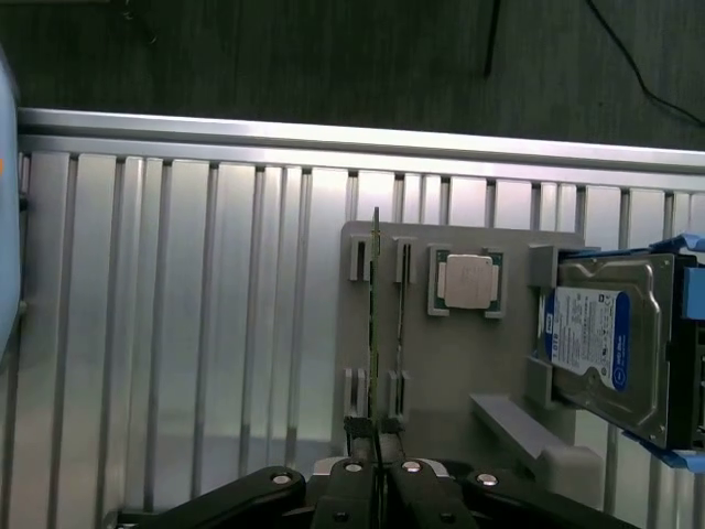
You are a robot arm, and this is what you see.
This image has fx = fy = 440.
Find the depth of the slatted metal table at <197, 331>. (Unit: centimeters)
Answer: 36.8 centimeters
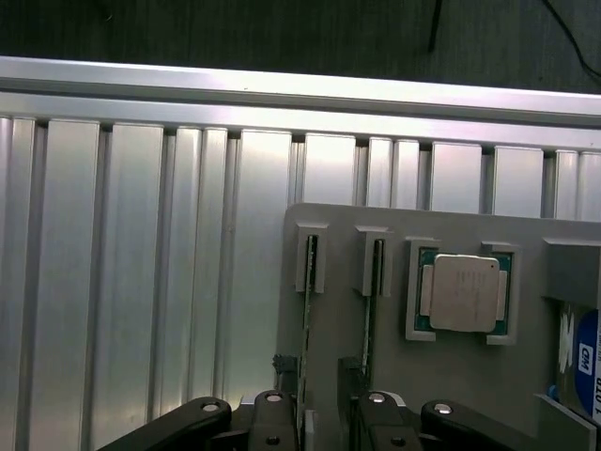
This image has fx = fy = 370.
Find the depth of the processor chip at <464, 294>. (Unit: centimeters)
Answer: 20.8 centimeters
